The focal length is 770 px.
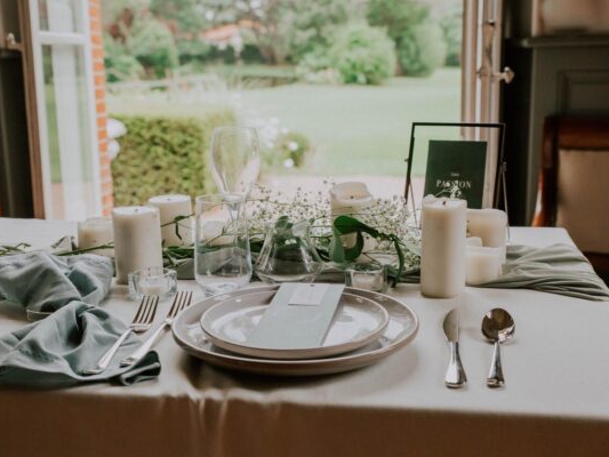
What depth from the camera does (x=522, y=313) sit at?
118 cm

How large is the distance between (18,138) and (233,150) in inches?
92.2

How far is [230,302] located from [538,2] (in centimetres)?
227

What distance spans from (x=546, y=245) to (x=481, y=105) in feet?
4.91

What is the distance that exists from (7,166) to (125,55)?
7.59 meters

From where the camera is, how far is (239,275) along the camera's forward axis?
1.28 meters

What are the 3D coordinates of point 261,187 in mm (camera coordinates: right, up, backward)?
(-82, 77, -1446)

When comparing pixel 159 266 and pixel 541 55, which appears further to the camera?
pixel 541 55

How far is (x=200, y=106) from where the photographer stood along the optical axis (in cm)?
605

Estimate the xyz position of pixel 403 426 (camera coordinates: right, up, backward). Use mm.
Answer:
(110, -220, -853)

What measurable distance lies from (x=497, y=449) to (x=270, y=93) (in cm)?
1007

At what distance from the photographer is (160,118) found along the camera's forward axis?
5777 mm

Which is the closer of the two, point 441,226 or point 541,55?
point 441,226

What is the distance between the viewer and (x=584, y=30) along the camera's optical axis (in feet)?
9.43

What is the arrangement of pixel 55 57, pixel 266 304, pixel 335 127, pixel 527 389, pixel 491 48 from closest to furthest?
pixel 527 389, pixel 266 304, pixel 491 48, pixel 55 57, pixel 335 127

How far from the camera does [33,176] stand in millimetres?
3364

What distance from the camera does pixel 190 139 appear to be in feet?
18.9

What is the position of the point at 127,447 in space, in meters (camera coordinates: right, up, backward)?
(-0.21, -0.25, -0.89)

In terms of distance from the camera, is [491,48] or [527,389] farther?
[491,48]

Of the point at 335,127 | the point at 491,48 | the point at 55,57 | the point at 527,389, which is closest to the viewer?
the point at 527,389

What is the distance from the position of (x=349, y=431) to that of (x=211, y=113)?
5324 millimetres

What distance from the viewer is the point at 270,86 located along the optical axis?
1113 cm

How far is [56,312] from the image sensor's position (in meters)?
1.08
